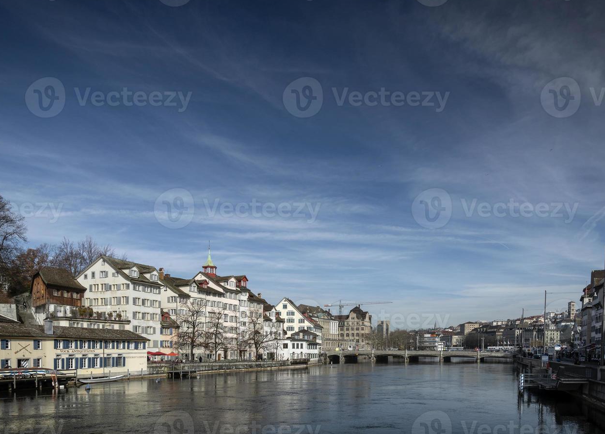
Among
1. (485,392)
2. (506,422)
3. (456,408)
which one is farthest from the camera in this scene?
(485,392)

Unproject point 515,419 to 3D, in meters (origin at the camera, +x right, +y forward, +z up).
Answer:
(17.07, 43.70, -16.21)

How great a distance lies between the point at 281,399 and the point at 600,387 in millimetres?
29018

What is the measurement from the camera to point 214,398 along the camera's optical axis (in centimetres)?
5444

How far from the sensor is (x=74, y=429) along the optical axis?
118ft

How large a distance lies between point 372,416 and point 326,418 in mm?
4065

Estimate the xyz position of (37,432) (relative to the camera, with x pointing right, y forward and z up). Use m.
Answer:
(-16.68, 34.72, -13.52)

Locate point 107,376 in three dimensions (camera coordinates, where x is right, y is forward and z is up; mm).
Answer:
(-25054, 71067, -20583)

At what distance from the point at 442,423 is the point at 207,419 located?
1758 centimetres

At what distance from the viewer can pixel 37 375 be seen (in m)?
59.4

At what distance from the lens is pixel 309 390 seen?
65741 mm

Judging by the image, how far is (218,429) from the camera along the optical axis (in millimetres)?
36740

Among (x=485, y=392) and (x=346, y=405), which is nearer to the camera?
(x=346, y=405)

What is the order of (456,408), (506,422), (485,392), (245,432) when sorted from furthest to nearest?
(485,392)
(456,408)
(506,422)
(245,432)

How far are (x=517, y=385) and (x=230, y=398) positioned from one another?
142 feet

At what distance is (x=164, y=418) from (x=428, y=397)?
30.5 meters

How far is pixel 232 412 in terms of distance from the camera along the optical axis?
145 ft

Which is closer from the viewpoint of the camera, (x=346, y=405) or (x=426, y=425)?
(x=426, y=425)

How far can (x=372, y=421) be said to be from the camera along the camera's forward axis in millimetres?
41691

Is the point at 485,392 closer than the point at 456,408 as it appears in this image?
No

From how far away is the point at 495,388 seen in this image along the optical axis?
71.7m

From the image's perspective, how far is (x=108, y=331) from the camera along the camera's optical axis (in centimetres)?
7779

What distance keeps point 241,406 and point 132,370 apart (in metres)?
36.6
